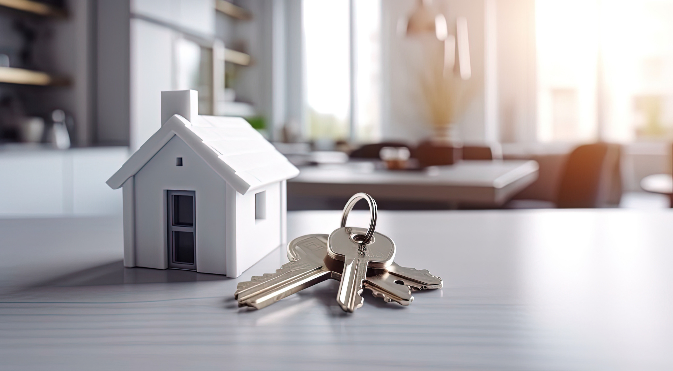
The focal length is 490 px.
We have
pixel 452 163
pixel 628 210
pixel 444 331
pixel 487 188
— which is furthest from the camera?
pixel 452 163

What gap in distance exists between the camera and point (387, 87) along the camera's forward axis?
245 inches

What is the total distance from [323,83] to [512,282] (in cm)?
632

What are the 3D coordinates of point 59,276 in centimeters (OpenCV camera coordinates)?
(-28, 9, 49)

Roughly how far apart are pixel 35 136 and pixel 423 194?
9.48 feet

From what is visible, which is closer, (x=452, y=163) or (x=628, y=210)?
(x=628, y=210)

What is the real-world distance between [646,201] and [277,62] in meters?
4.61

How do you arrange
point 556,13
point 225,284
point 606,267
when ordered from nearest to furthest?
point 225,284 → point 606,267 → point 556,13

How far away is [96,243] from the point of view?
653 millimetres

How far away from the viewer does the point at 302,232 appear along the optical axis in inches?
29.8

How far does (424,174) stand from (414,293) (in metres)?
1.62

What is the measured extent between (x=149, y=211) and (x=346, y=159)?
118 inches

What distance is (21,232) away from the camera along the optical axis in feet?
2.43

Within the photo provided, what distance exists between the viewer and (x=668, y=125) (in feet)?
17.8

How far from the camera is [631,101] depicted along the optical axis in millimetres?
5508

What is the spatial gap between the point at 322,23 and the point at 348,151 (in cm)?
246

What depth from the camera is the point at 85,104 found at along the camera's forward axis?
3.63 meters

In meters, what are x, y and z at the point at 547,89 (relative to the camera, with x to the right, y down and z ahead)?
(2.48, -1.13, 5.76)

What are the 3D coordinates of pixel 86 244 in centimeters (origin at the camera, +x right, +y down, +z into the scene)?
(-33, 8, 65)

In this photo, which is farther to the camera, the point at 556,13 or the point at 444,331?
the point at 556,13

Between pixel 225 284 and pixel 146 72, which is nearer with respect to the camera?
pixel 225 284

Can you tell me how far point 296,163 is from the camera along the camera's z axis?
101 inches

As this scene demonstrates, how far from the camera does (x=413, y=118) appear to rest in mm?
6121
